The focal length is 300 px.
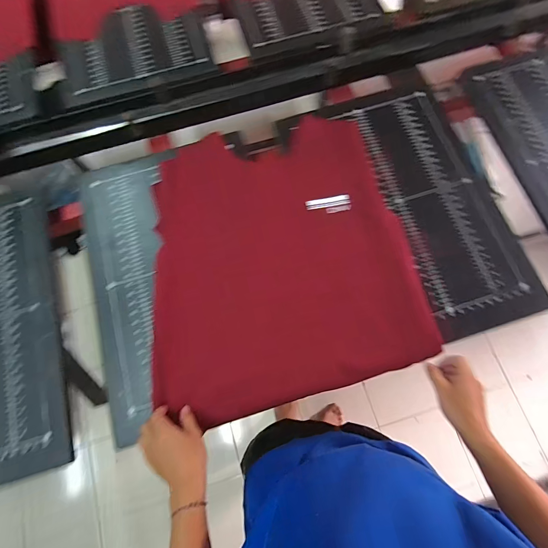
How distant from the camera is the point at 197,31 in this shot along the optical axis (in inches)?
33.78

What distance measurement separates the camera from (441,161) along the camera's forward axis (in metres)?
0.71

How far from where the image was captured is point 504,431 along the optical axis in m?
1.35

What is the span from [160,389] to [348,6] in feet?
3.62

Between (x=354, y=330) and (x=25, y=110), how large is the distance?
0.97m

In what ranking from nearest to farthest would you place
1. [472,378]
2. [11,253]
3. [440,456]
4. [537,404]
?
[472,378]
[11,253]
[440,456]
[537,404]

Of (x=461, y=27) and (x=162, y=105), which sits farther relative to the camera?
(x=461, y=27)

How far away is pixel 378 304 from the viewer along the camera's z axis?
0.61 m

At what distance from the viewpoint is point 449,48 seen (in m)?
0.89

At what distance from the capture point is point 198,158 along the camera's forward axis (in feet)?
2.30

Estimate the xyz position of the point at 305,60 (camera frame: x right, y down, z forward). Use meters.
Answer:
(0.081, -0.553, 0.789)

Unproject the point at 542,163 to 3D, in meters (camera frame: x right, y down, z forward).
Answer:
(0.614, -0.253, 0.697)

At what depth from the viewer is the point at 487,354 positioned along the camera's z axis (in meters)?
1.43

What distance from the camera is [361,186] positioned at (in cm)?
64.9

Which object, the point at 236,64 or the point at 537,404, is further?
the point at 537,404

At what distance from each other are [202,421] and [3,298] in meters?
0.50

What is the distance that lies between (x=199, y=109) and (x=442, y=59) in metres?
0.74

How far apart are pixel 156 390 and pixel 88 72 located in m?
0.83

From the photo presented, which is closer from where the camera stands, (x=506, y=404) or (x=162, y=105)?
(x=162, y=105)

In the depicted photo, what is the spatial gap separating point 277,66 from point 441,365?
0.81 metres

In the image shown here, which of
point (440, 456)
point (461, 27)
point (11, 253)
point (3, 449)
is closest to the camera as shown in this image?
point (3, 449)

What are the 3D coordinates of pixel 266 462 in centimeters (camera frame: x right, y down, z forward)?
(-1.4, 33.7, 54.5)

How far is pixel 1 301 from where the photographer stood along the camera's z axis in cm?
64.8
